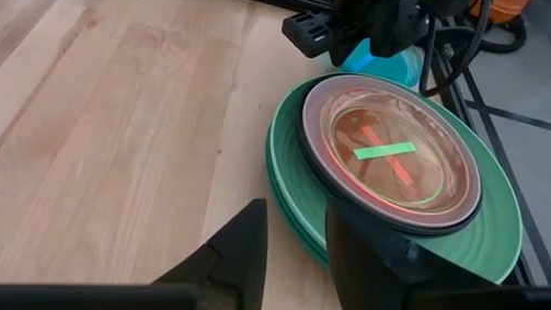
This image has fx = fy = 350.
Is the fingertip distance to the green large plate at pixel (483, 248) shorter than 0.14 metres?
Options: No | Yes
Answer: No
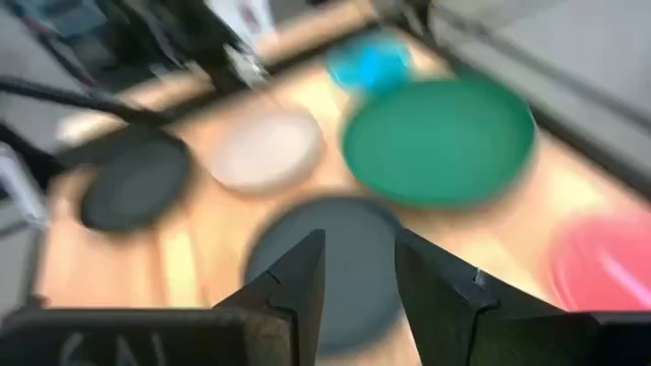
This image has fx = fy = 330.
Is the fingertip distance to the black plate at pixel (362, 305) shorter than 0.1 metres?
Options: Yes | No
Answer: No
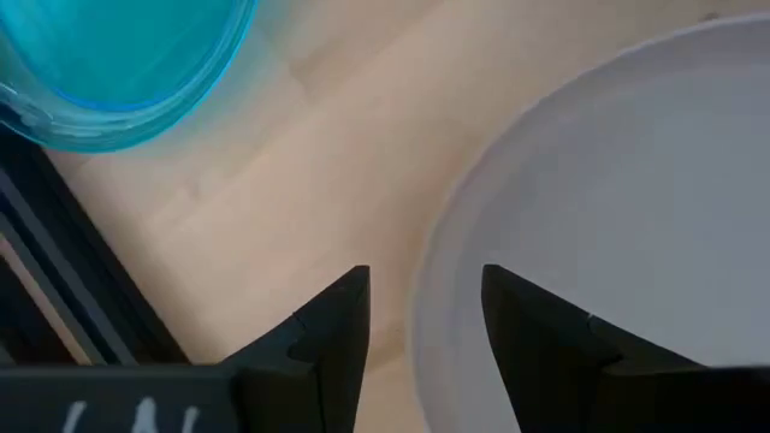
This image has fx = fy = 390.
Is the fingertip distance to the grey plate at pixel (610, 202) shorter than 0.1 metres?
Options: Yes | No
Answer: Yes
